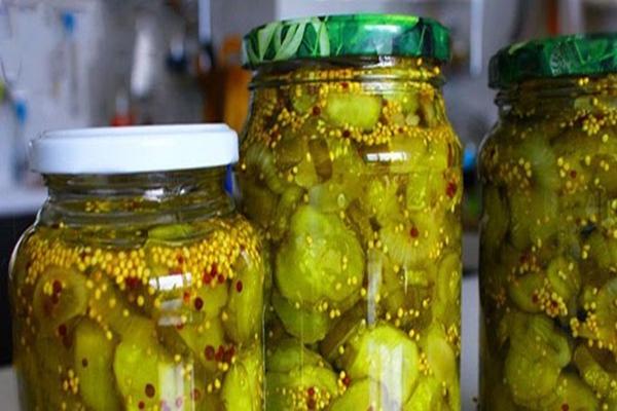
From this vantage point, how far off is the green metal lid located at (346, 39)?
About 16.9 inches.
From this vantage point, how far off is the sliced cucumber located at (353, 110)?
About 17.2 inches.
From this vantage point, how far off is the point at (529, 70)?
About 18.6 inches.
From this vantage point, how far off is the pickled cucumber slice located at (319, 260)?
About 17.2 inches.
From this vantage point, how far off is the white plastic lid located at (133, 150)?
About 15.1 inches.
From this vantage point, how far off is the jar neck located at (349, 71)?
About 17.3 inches.
